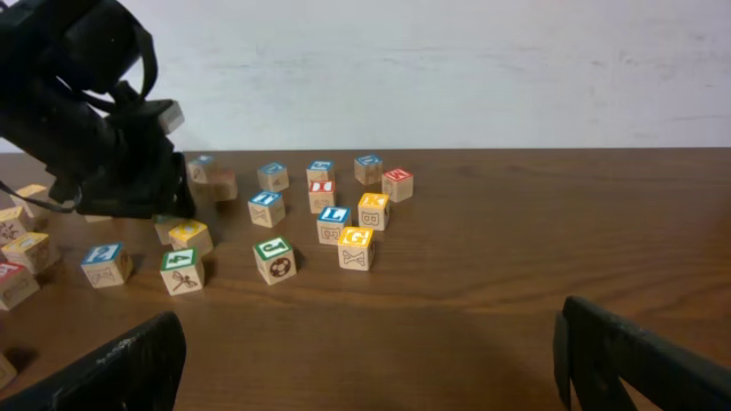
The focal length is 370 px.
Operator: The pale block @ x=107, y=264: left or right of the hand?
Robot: From what I can see, left.
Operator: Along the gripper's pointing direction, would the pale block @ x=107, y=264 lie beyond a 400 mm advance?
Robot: nope
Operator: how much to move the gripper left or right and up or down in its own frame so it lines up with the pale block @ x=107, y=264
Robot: Move 240 mm to the left and 124 mm down.
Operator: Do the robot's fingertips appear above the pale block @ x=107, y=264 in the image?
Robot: Nope.
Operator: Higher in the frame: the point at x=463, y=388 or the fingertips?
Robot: In the frame, the fingertips appear higher than the point at x=463, y=388.
